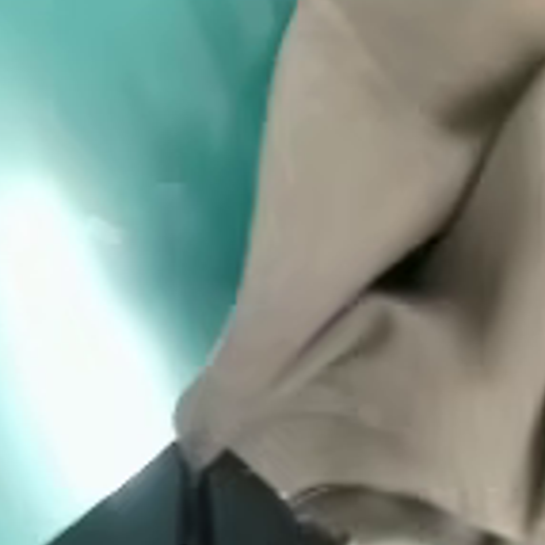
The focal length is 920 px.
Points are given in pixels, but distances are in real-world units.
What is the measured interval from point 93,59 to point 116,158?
3.4 centimetres

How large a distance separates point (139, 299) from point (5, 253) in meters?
0.05

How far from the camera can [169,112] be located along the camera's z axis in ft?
1.05

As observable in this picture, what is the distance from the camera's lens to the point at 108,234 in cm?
32.6

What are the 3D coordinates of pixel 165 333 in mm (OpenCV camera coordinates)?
(-39, 22, 333)

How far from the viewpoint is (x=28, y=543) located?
13.37 inches

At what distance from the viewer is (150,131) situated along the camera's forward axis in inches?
12.58

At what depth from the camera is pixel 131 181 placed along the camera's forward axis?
0.32 meters

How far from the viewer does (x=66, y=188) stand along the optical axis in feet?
1.06

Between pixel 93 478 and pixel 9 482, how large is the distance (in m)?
0.03

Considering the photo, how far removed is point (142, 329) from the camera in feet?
1.09

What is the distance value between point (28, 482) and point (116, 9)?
0.573 feet

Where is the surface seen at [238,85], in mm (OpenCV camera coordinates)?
(-12, -64, 320)

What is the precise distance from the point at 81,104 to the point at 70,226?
0.04 m

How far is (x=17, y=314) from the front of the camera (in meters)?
0.33

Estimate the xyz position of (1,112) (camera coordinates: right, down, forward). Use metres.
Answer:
(-0.094, -0.056, 0.315)

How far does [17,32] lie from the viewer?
31.0cm

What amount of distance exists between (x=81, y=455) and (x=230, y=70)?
150 mm
